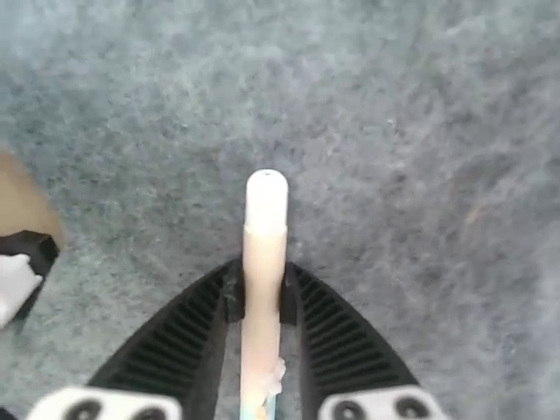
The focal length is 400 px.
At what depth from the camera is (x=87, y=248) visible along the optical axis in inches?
4.84

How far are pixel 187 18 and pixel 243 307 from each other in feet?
0.262

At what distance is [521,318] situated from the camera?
0.436 ft

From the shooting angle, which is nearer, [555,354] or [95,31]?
[95,31]

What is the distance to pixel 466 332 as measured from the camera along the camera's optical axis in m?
0.135

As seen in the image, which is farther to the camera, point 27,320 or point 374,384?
point 27,320

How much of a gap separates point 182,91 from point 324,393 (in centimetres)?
8.1

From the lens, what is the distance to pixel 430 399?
76 mm

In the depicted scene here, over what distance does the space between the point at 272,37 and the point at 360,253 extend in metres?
0.068

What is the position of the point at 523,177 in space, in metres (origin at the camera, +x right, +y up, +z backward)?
(0.072, 0.009, -0.115)

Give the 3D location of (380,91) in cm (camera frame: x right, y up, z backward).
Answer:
(2.8, 3.1, -10.6)

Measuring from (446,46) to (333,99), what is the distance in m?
0.031

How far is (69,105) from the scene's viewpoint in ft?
0.352

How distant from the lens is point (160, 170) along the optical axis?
0.376ft

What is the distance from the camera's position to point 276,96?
0.107 meters

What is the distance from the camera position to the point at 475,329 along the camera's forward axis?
0.134 meters

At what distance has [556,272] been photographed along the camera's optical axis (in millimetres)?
127

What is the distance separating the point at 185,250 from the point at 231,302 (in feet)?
0.081

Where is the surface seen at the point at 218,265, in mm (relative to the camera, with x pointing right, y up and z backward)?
(-18, -19, -126)

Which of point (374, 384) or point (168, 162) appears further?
point (168, 162)

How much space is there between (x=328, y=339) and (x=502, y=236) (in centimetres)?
6.7
